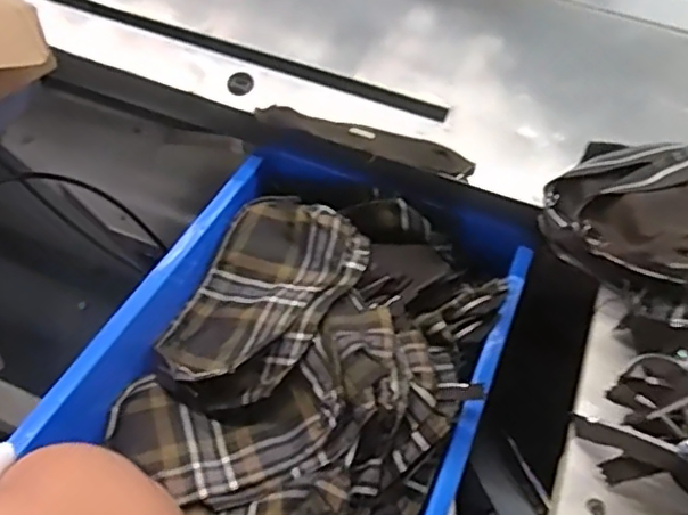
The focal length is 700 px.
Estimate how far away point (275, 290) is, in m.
0.705
